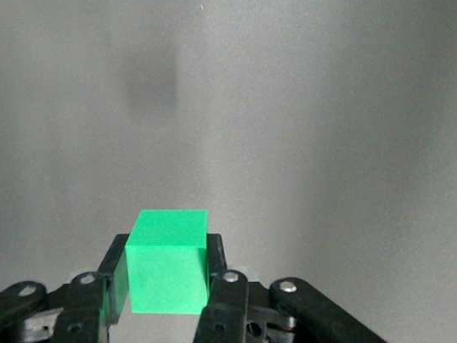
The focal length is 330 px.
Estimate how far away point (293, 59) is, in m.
0.254
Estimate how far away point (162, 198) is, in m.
0.287
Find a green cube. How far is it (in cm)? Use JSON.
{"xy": [166, 244], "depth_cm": 13.9}
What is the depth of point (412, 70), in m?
0.257
